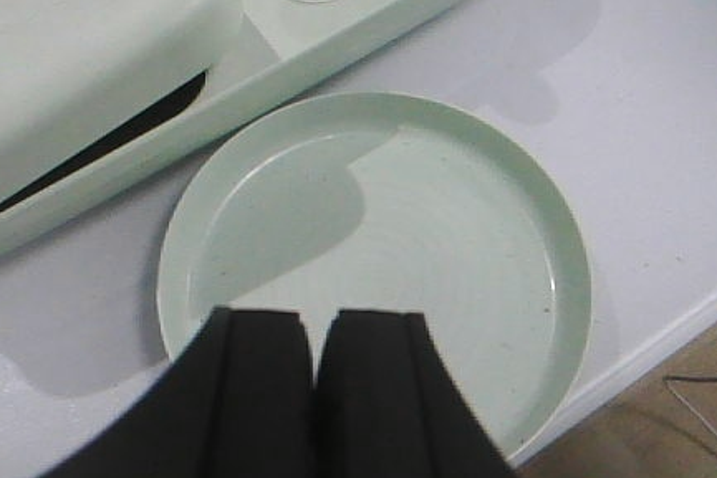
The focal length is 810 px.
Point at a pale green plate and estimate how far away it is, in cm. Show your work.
Position in the image: (378, 200)
Endpoints: (185, 193), (588, 313)
Apparent span = √((588 − 185)² + (313 − 193)²) = 420 px
Actual span ≈ 18.1 cm
Distance = focal length × actual span ÷ apparent span = 810 × 18.1 ÷ 420 = 34.9 cm
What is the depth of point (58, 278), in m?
0.370
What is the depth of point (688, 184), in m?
0.384
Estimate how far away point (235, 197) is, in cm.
37.7
